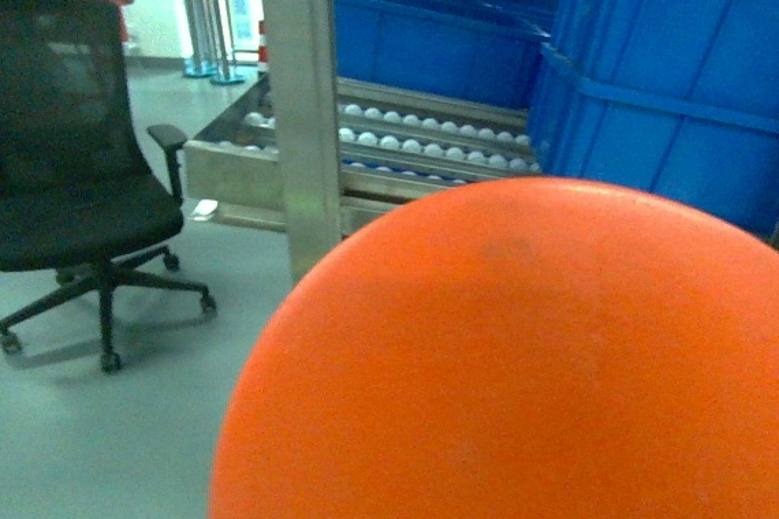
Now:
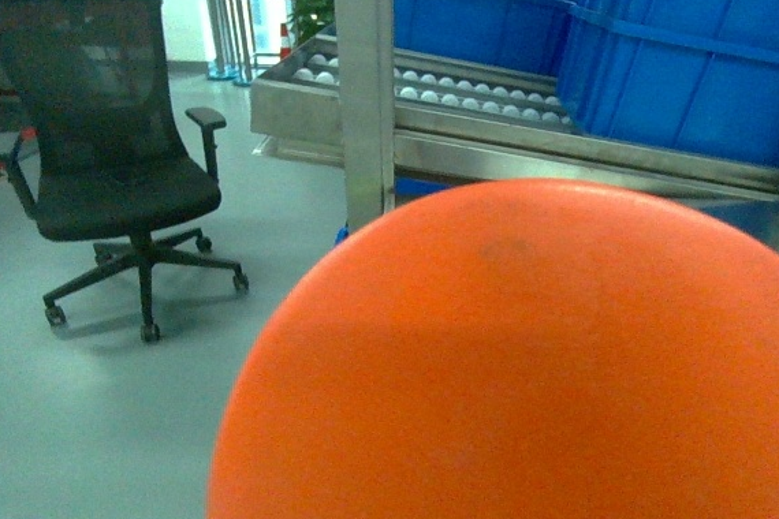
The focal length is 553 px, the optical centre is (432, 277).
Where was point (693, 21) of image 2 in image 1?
[666, 81]
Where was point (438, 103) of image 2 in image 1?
[398, 150]
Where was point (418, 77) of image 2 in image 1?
[381, 114]
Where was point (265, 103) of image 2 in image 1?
[201, 167]
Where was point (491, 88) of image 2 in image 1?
[458, 126]
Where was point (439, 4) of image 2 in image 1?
[404, 35]
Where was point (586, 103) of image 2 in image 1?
[554, 160]
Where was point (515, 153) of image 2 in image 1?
hidden
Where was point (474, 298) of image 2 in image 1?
moved
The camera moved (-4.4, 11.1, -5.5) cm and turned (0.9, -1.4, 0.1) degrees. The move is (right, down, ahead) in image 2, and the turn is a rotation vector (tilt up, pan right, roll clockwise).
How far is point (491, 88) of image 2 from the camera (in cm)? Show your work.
In image 1: (458, 126)
Lens distortion: small
Without the rotation = (458, 126) rotated by (-0.9, 1.4, -0.1) degrees = (471, 135)
Shift in y = 135 - 88 = 47 px
Pixels from centre = 135 - 277 = -142 px
Depth = (focal length × move down - pixels from centre × move ahead) / shift = (553 × 11.1 - (-142) × (-5.5)) / 47 = (6138.3 - 781) / 47 = 5357.3 / 47 = 114.0 cm
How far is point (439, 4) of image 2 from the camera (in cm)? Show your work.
In image 1: (404, 35)
Lens distortion: small
Without the rotation = (404, 35) rotated by (-0.9, 1.4, -0.1) degrees = (417, 46)
Shift in y = 46 - 4 = 42 px
Pixels from centre = 46 - 277 = -231 px
Depth = (focal length × move down - pixels from centre × move ahead) / shift = (553 × 11.1 - (-231) × (-5.5)) / 42 = (6138.3 - 1270.5) / 42 = 4867.8 / 42 = 115.9 cm
